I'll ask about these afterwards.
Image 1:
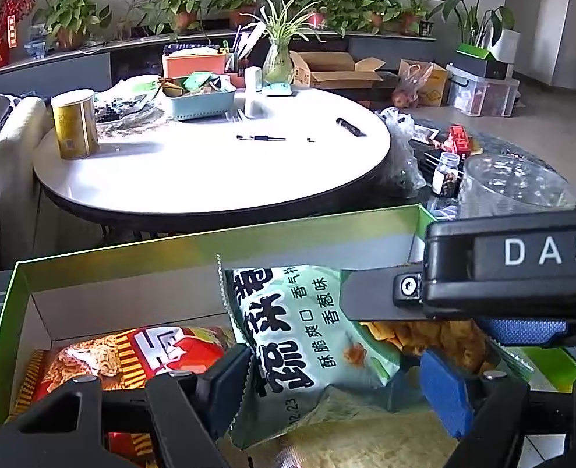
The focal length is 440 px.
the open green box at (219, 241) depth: 10.4 inches.
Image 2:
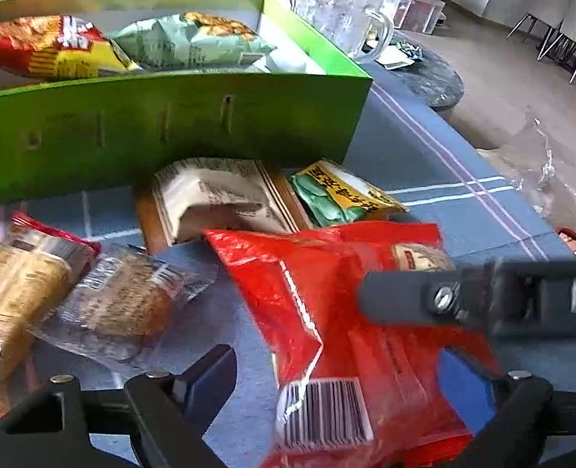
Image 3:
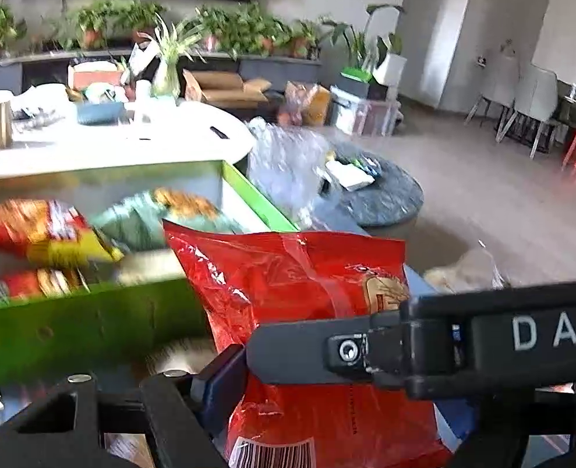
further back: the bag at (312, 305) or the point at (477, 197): The point at (477, 197).
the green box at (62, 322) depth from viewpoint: 9.7 inches.
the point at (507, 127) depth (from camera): 156.2 inches.
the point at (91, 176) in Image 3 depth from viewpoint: 16.0 inches.
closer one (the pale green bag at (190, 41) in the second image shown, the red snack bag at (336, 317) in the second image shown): The red snack bag.
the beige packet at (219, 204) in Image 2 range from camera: 8.1 inches.
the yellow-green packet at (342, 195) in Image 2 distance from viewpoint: 10.1 inches.
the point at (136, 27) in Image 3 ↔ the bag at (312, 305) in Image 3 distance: 99.7 inches.
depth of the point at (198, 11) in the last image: 96.0 inches.
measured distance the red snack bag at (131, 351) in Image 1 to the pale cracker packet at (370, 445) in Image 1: 4.8 inches.
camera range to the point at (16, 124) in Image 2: 7.4 inches.
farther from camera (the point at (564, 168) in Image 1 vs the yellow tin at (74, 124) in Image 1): The point at (564, 168) in Image 1.
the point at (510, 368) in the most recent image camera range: 2.4 inches.
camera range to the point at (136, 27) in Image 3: 86.4 inches.
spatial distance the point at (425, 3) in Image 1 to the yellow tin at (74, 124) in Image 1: 102.5 inches.
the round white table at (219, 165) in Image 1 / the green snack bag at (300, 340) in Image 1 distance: 23.8 inches.
